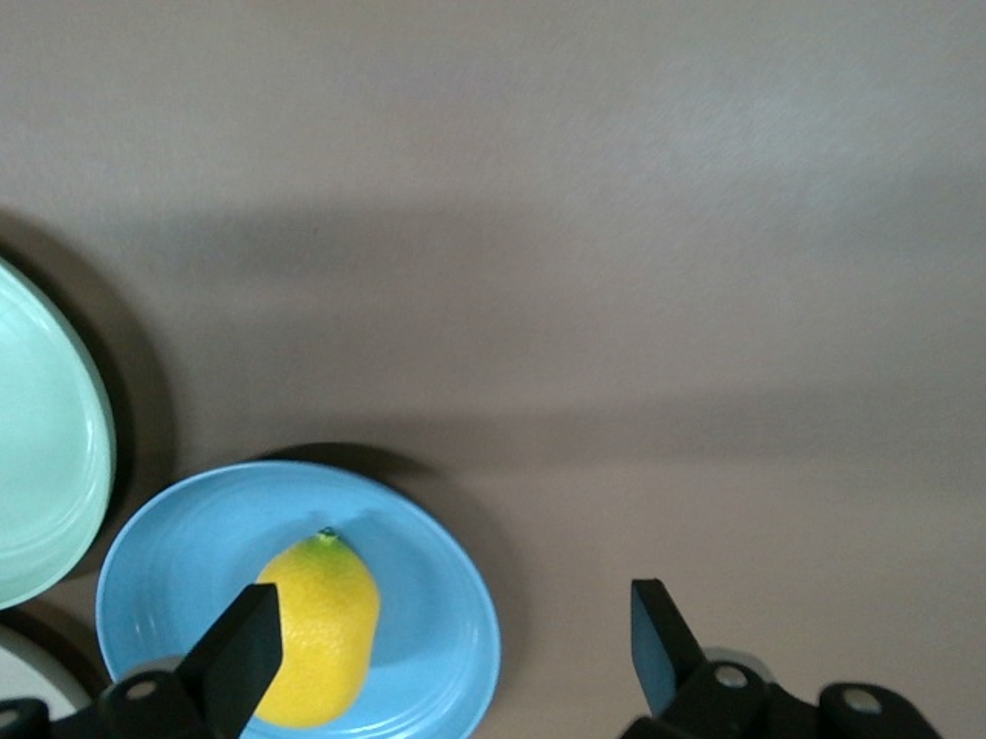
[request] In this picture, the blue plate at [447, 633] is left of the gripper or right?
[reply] left
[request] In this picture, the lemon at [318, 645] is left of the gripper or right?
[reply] left
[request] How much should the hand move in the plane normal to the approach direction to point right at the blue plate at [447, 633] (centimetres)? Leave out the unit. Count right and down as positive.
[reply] -1.3, 8.7
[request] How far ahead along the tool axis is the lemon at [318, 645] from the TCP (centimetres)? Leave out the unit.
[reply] 7.6
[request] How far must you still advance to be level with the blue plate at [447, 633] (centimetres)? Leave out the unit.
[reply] 12.7
